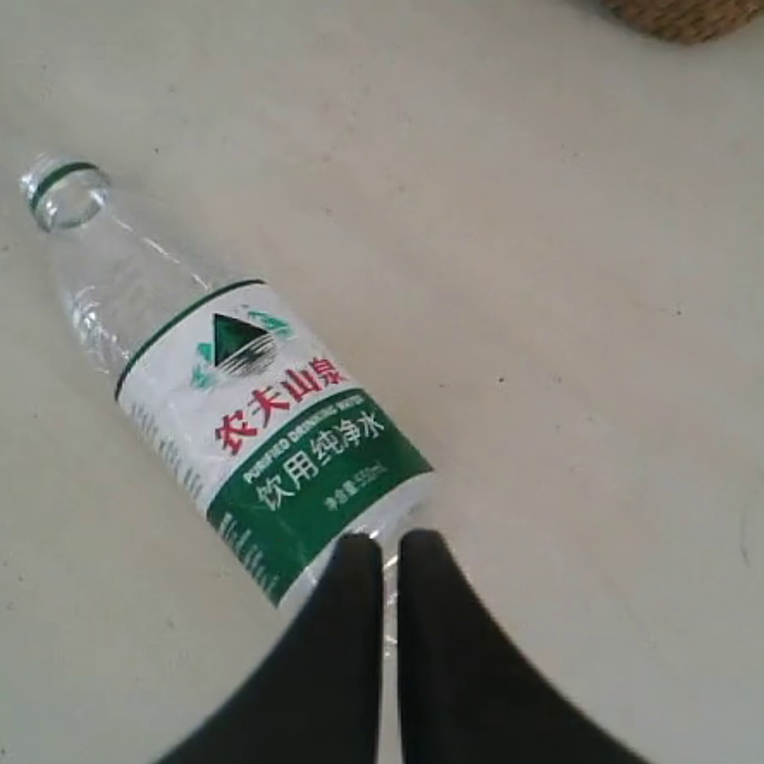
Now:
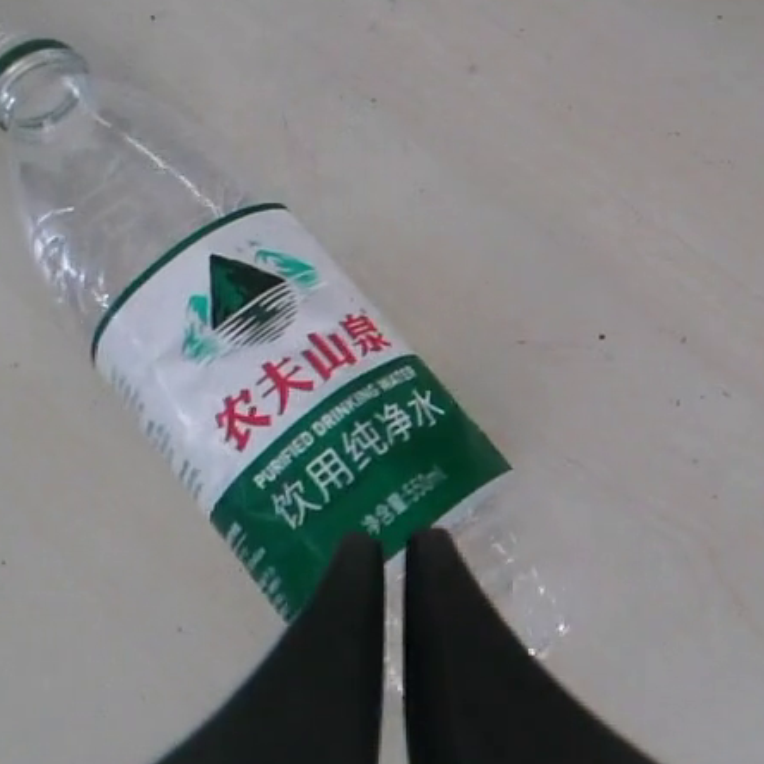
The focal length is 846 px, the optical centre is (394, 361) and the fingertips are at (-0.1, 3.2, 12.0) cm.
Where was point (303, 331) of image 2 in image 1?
[282, 367]
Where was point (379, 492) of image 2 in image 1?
[337, 481]
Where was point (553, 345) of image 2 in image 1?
[465, 386]
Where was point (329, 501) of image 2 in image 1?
[300, 489]
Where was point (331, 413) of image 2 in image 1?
[302, 425]
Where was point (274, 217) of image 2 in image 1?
[258, 289]
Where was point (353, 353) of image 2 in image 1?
[318, 384]
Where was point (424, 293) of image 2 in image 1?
[368, 347]
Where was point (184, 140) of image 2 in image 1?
[184, 236]
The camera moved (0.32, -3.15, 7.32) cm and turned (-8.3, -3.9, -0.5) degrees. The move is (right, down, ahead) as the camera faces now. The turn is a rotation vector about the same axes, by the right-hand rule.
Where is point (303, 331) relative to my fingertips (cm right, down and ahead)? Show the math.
Match in image 1: (282, 367)
Lens distortion: small
Corrected for the turn = (282, 367) rotated by (8.3, 3.9, 0.5) degrees = (340, 243)
Disparity in y = 243 - 331 = -88 px
Pixels from centre = 243 - 361 = -118 px
Depth = (focal length * move down - pixels from centre * move ahead) / disparity = (846 * (-3.15) - (-118) * 7.32) / (-88) = (-2664.9 - (-863.76)) / (-88) = -1801.14 / (-88) = 20.5 cm
Right of the camera = (x - centre x) * depth / focal length = (303 - 394) * 20.5 / 846 = -2.2 cm
Down from the camera = (y - centre y) * depth / focal length = (331 - 361) * 20.5 / 846 = -0.7 cm
Offset = (right, down, depth) - fingertips = (-2.2, -0.7, 20.5) - (-0.1, 3.2, 12.0) = (-2.1, -3.9, 8.5) cm
Would closing now pinch that exact spot? no
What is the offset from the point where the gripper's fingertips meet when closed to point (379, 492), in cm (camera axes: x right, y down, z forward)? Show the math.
Match in image 1: (337, 481)
Lens distortion: small
Corrected for the turn = (337, 481) rotated by (8.3, 3.9, 0.5) degrees = (395, 357)
Disparity in y = 357 - 492 = -135 px
Pixels from centre = 357 - 361 = -4 px
Depth = (focal length * move down - pixels from centre * move ahead) / disparity = (846 * (-3.15) - (-4) * 7.32) / (-135) = (-2664.9 - (-29.28)) / (-135) = -2635.62 / (-135) = 19.5 cm
Right of the camera = (x - centre x) * depth / focal length = (379 - 394) * 19.5 / 846 = -0.3 cm
Down from the camera = (y - centre y) * depth / focal length = (492 - 361) * 19.5 / 846 = 3.0 cm
Offset = (right, down, depth) - fingertips = (-0.3, 3.0, 19.5) - (-0.1, 3.2, 12.0) = (-0.2, -0.2, 7.5) cm
Would closing now pinch that exact spot? no
